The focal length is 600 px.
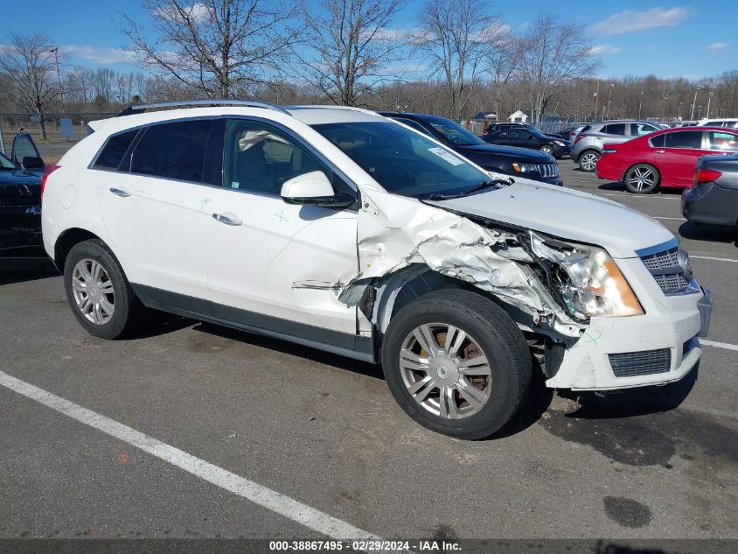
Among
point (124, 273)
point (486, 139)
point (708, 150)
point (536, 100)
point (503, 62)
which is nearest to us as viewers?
point (124, 273)

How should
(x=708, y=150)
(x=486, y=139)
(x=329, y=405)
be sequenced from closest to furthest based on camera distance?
(x=329, y=405) → (x=708, y=150) → (x=486, y=139)

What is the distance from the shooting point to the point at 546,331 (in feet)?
10.3

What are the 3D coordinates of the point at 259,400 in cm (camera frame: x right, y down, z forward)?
(-71, 80, 391)

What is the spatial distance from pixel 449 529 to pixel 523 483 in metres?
0.54

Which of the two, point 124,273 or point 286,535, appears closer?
point 286,535

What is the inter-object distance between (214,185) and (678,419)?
3.34 meters

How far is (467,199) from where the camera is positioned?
372 centimetres

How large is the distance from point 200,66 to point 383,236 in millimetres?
9596

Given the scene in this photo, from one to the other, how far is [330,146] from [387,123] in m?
1.11

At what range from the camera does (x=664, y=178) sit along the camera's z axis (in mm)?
14182

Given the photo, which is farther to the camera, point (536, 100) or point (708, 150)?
point (536, 100)

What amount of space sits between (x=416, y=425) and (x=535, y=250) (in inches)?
49.7

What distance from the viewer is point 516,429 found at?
3.55 m

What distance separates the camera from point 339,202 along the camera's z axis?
142 inches

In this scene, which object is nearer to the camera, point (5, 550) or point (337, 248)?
point (5, 550)

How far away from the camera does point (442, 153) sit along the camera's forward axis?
4707mm

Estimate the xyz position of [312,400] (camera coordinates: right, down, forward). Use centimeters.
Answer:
(-37, 80, 391)

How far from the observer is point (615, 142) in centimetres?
2102

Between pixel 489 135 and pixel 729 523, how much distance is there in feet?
80.9

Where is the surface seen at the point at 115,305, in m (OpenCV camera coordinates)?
(-2.01, 0.23, 4.77)

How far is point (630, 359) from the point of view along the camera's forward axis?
3.10 m

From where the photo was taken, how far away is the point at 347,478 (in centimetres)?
308
